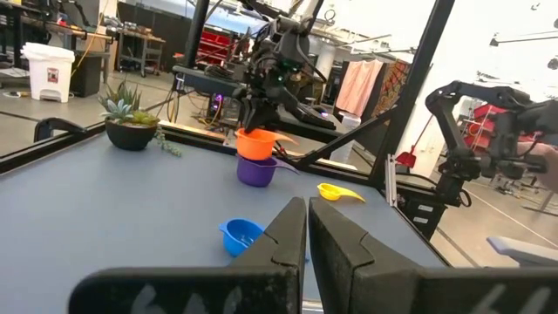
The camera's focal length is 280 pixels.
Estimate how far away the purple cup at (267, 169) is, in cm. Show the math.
Real size ≈ 5.9 cm
Opposite edges: (267, 185), (268, 158)
Apparent size = √((268 − 267)² + (185 − 158)²) = 27 px
Distance from the camera = focal length × real size ÷ apparent size = 280 × 5.9 ÷ 27 = 61.2 cm
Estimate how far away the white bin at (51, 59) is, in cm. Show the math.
Real size ≈ 62.6 cm
Opposite edges: (40, 98), (49, 47)
Apparent size = √((49 − 40)² + (98 − 47)²) = 52 px
Distance from the camera = focal length × real size ÷ apparent size = 280 × 62.6 ÷ 52 = 337.1 cm
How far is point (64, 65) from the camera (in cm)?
338.6
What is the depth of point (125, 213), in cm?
40.2
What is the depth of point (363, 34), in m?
4.394
